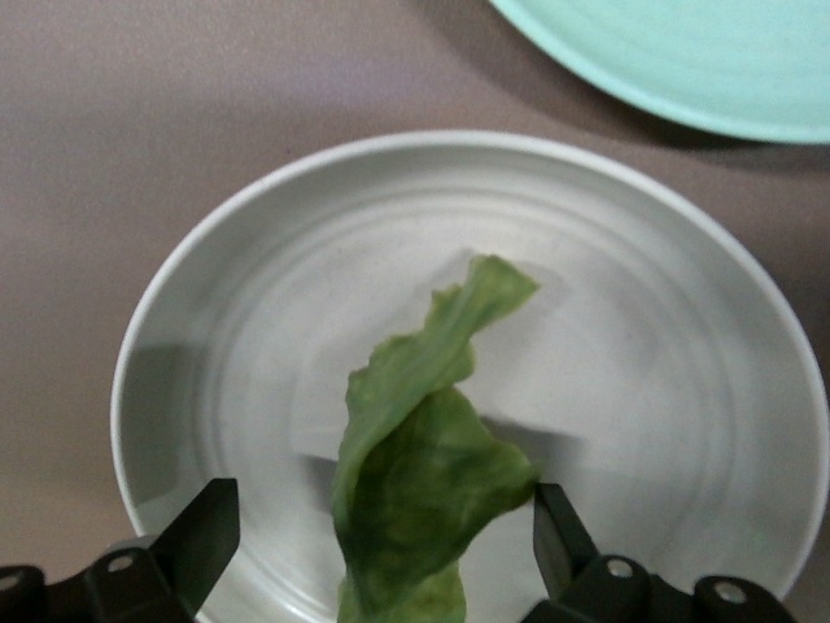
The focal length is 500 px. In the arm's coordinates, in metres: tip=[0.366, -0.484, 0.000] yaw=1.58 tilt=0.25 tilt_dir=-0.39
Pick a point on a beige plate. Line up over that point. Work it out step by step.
Beige plate: pixel (649, 390)
Spot straight below the gripper: (387, 507)
Error right in the image ≈ 0.076 m
Error up in the image ≈ 0.045 m
Image right, in the arm's axes = (cos(yaw), sin(yaw)) = (cos(1.58), sin(1.58)) = (-0.009, 1.000)
Image up, in the arm's axes = (-sin(yaw), cos(yaw)) = (-1.000, -0.009)
Move = error right × image right + error up × image up = 0.076 × (-0.009, 1.000) + 0.045 × (-1.000, -0.009) = (-0.046, 0.076) m
Target = tip + move = (0.366, -0.484) + (-0.046, 0.076) = (0.320, -0.408) m
Distance to move = √((-0.046)² + 0.076²) = 0.089 m
Lined up before the move (within 0.02 m)? 0.089 ≥ 0.02, so no
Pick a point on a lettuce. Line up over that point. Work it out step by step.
Lettuce: pixel (428, 482)
Spot straight below the gripper: (387, 507)
Error right in the image ≈ 0.015 m
Error up in the image ≈ 0.026 m
Image right, in the arm's axes = (cos(yaw), sin(yaw)) = (cos(1.58), sin(1.58)) = (-0.009, 1.000)
Image up, in the arm's axes = (-sin(yaw), cos(yaw)) = (-1.000, -0.009)
Move = error right × image right + error up × image up = 0.015 × (-0.009, 1.000) + 0.026 × (-1.000, -0.009) = (-0.026, 0.015) m
Target = tip + move = (0.366, -0.484) + (-0.026, 0.015) = (0.340, -0.469) m
Distance to move = √((-0.026)² + 0.015²) = 0.030 m
Lined up before the move (within 0.02 m)? 0.030 ≥ 0.02, so no
